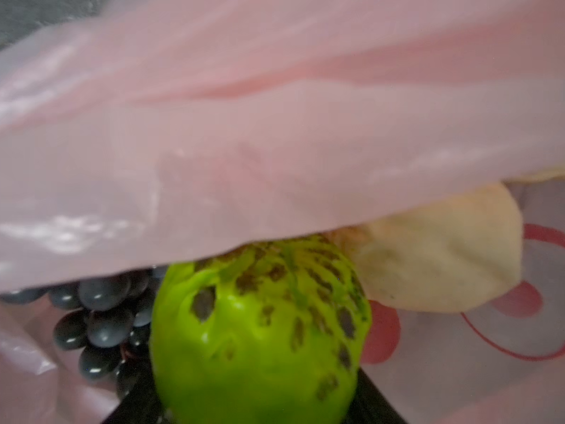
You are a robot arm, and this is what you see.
which of pixel <369, 348> and pixel <104, 282> does the camera see from farther away Answer: That's pixel <369, 348>.
From the camera, how far is pixel <38, 367>? [inches] Answer: Approximately 4.0 in.
how far away is pixel <130, 335> from the camera in this shot
[inches] Answer: It's roughly 4.3 in from the lens.
What's the 3D distance pixel <369, 348> to pixel <38, 367>? [inches] Answer: 6.8 in or so.
Looking at this photo, what's the depth of pixel <136, 336>? [inches] Answer: 4.4 in or so.
